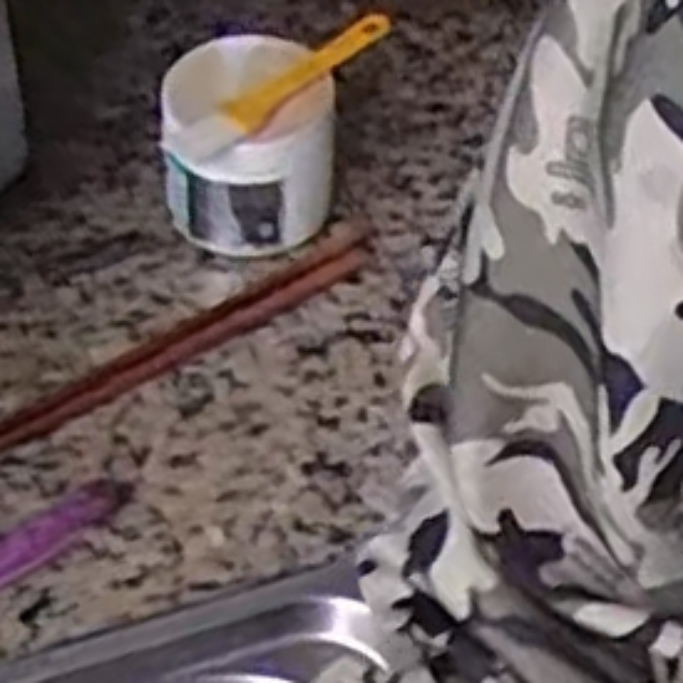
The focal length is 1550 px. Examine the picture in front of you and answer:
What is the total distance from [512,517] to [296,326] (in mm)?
333

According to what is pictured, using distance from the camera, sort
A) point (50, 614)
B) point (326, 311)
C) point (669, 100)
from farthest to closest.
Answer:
point (326, 311) → point (50, 614) → point (669, 100)

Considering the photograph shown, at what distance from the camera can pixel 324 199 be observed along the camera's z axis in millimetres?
737

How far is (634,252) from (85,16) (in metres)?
0.622

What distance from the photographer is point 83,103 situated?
812 mm

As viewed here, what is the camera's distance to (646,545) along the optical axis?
0.338 m

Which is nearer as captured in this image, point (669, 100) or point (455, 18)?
point (669, 100)

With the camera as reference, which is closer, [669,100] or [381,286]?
[669,100]

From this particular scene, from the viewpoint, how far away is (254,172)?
70.1 centimetres

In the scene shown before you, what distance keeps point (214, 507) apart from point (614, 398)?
0.338 metres

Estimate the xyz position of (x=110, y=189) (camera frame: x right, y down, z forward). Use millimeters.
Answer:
(-113, -74, 765)

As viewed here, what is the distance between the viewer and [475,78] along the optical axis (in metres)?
0.843

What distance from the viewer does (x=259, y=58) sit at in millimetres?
721

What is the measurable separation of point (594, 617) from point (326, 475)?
0.272 metres

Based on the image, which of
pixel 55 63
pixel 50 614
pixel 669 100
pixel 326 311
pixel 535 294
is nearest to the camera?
pixel 669 100

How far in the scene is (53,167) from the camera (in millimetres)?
762

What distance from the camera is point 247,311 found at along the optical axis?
70.6 cm

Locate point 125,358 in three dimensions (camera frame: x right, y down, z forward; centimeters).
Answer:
(-9.5, 0.8, 68.3)

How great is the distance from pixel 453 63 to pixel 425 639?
505mm

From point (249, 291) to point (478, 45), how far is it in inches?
8.93

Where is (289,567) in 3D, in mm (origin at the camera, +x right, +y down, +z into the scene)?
(-21, 89, 609)

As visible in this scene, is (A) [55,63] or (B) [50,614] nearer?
(B) [50,614]

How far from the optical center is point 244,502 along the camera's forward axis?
24.85 inches
